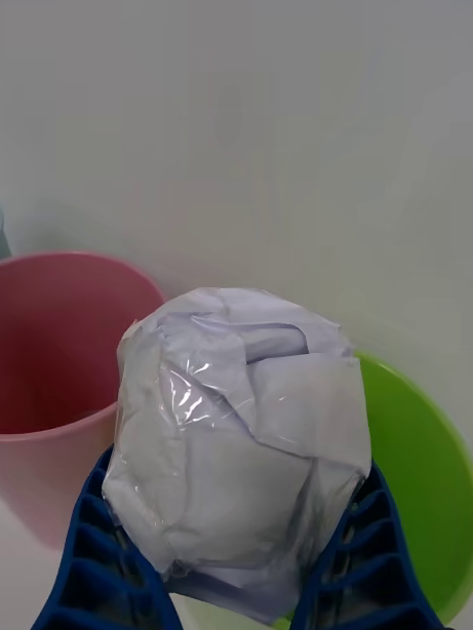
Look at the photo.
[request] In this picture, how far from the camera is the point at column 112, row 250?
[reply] 0.44 meters
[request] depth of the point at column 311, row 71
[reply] 0.25 meters
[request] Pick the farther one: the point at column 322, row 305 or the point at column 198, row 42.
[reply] The point at column 322, row 305
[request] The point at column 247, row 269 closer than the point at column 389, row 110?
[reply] Nope
